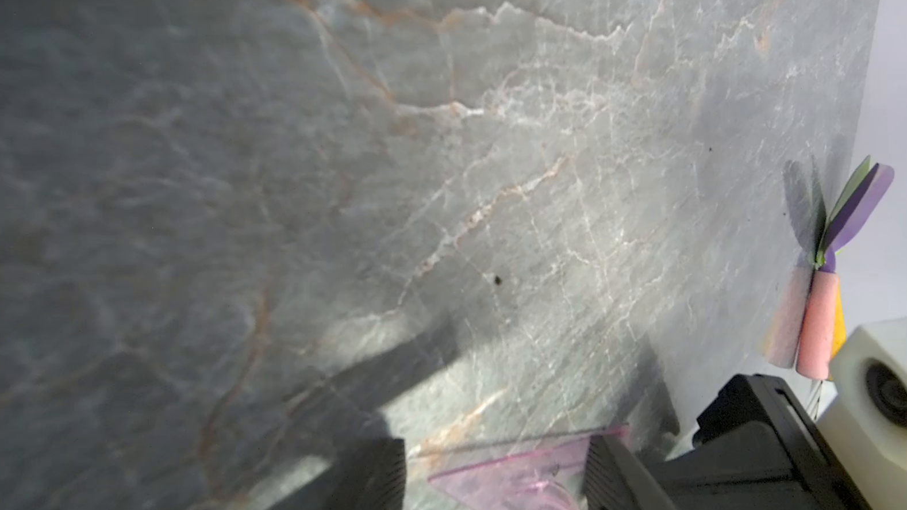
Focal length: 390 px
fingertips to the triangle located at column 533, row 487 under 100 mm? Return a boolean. True
